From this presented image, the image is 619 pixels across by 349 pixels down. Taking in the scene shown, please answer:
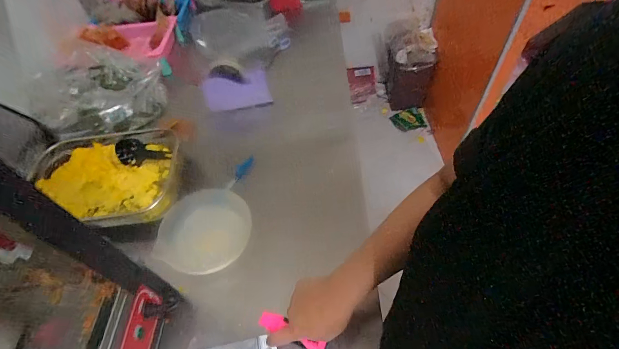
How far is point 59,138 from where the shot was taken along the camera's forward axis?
595 mm

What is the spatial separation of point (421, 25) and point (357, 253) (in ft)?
3.967

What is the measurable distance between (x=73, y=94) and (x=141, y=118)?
0.114 meters

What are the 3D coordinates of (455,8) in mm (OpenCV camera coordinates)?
(439, -499, 945)

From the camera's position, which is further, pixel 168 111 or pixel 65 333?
pixel 168 111

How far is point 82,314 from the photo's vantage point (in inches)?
16.25

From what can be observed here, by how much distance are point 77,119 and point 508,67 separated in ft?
3.845

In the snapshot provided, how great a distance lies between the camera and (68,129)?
23.38 inches

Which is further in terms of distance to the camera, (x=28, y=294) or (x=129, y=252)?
(x=129, y=252)

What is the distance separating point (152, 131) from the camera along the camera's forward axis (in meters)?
0.638

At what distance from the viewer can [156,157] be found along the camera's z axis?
636 millimetres

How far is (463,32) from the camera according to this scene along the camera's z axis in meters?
1.018

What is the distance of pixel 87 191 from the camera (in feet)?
2.046

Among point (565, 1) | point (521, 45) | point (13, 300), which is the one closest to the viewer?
point (13, 300)

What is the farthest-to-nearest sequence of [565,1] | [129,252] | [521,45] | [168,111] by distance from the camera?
[521,45] → [565,1] → [168,111] → [129,252]

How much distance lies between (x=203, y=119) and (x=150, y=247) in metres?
0.266

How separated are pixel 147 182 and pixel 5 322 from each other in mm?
324

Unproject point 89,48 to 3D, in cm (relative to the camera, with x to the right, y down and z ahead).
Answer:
(-36.3, -20.8, 51.8)

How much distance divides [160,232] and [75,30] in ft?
1.152

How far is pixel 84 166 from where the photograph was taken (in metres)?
0.614

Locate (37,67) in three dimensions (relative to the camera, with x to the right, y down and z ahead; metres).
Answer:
(-0.464, -0.183, 0.538)

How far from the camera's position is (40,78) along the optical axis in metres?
0.545

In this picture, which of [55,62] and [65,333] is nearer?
[65,333]
